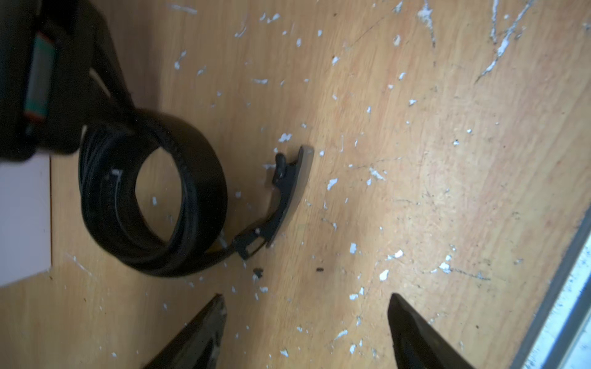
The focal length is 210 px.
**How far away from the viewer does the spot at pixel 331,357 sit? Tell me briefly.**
It's roughly 6.7 in from the lens.

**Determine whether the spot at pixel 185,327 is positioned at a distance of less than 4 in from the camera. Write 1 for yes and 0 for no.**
1

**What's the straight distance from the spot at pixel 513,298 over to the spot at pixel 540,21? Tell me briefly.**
My estimate is 6.3 in.

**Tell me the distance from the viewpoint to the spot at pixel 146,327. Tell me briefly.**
I'd estimate 8.3 in.

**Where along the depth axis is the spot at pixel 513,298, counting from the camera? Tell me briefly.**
5.4 in.

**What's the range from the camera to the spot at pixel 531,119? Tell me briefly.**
Depth: 4.9 in.

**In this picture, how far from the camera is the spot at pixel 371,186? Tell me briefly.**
Its depth is about 5.8 in.

